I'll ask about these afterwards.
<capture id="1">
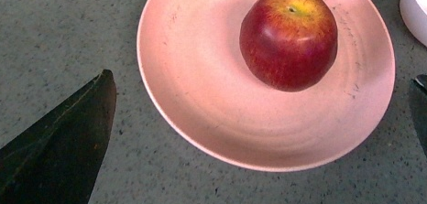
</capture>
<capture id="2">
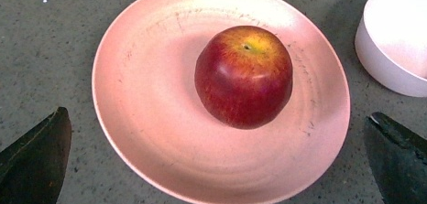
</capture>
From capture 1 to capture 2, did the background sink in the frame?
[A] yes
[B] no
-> [A]
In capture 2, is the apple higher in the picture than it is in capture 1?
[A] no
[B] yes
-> [A]
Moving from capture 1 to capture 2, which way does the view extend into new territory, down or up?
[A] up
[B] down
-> [A]
